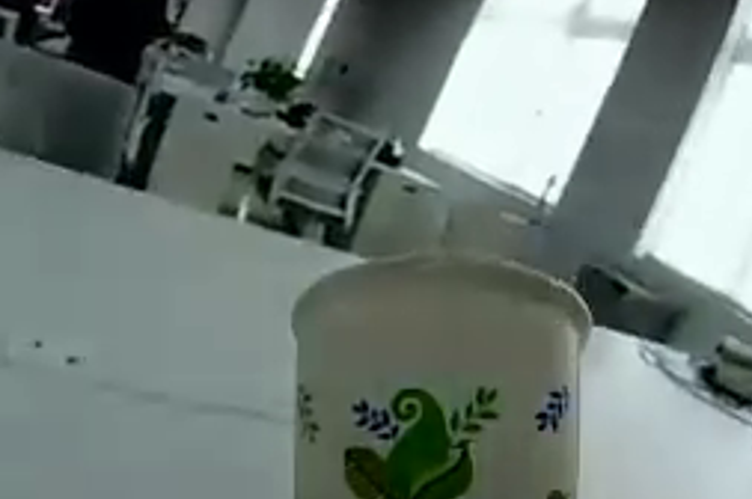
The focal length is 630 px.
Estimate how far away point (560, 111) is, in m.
3.584
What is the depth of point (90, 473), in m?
0.332
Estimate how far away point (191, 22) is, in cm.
527.1
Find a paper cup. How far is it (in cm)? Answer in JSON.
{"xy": [438, 363], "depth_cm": 10.3}
